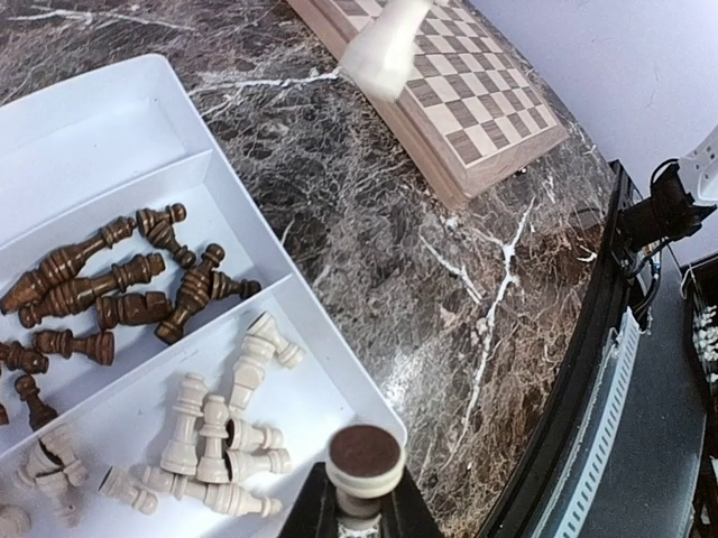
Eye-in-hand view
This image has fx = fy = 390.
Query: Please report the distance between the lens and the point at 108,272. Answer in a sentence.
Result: The distance between the camera and the point at 108,272 comes out to 16.5 centimetres.
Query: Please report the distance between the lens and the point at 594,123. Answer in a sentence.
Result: The distance between the camera and the point at 594,123 comes out to 58.4 centimetres.
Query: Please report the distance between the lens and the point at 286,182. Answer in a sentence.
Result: The distance between the camera and the point at 286,182 comes out to 24.3 centimetres.
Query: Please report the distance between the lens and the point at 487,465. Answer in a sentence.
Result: The distance between the camera and the point at 487,465 comes out to 23.9 centimetres.
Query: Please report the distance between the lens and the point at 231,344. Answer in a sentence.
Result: The distance between the camera and the point at 231,344 comes out to 19.1 centimetres.
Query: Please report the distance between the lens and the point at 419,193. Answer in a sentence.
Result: The distance between the camera and the point at 419,193 comes out to 29.4 centimetres.
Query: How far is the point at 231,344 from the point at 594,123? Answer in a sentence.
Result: Measured point to point, the point at 231,344 and the point at 594,123 are 72.2 centimetres apart.
